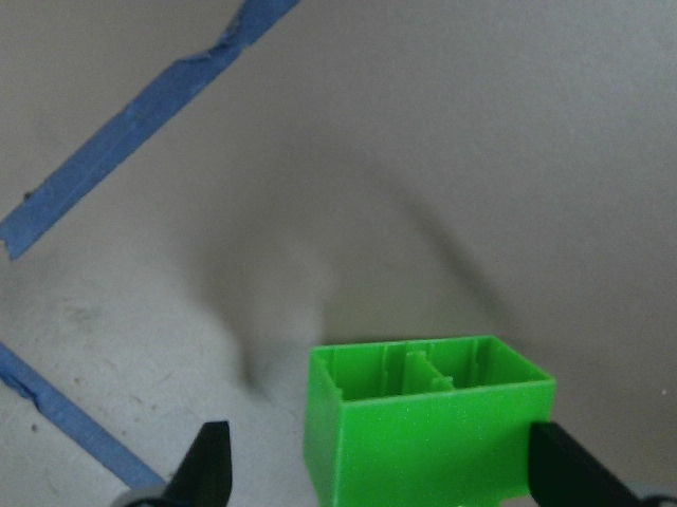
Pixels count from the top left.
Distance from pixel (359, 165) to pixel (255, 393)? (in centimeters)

My estimate is 8.0 cm.

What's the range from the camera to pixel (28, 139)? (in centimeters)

I'd estimate 13.5 cm.

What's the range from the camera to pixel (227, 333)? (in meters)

Looks like 0.154 m.

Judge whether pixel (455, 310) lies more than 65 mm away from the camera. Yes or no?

Yes.

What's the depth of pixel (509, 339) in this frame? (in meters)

Roughly 0.164 m.

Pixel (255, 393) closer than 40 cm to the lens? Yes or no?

Yes.

